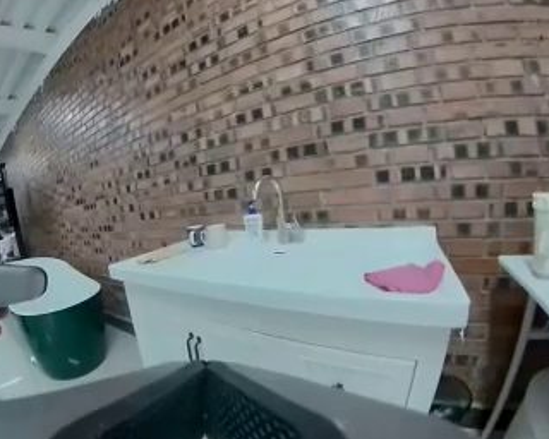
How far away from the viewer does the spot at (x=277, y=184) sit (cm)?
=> around 94.7 centimetres
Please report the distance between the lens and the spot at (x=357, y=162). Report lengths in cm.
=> around 90.4 centimetres
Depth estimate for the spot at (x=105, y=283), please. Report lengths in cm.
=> around 172.8 centimetres
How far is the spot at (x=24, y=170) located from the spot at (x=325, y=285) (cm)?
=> around 360.2 centimetres
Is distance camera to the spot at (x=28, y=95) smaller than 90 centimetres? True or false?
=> false
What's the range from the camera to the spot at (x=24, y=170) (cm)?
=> around 222.3 centimetres
